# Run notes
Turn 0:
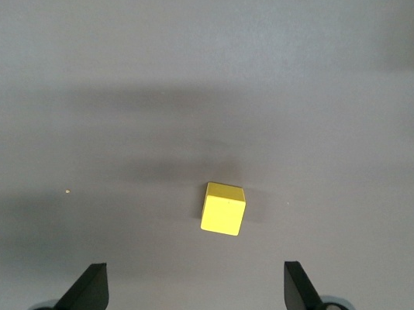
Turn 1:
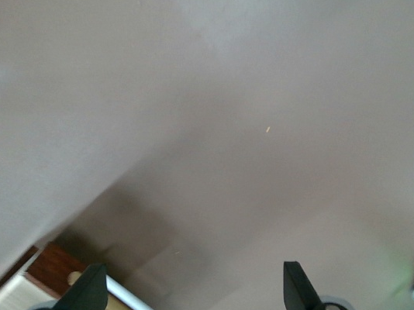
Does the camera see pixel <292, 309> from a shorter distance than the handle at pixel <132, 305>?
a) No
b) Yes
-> b
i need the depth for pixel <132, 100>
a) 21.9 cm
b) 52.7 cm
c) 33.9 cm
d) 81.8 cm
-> b
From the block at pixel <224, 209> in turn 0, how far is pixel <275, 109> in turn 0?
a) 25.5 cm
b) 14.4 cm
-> b
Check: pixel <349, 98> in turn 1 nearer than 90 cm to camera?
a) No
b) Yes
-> b
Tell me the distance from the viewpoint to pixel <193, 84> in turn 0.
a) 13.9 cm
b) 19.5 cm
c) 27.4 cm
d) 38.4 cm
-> d
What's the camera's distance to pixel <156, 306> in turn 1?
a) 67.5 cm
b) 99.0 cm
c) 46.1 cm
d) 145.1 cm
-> a
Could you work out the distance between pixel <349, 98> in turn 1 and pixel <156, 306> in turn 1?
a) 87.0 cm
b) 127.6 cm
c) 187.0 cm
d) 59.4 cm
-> d
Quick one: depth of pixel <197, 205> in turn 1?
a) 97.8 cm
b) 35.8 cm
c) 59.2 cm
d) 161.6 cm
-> c
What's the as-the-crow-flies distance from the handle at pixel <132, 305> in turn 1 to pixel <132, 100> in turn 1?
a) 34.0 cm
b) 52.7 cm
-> a
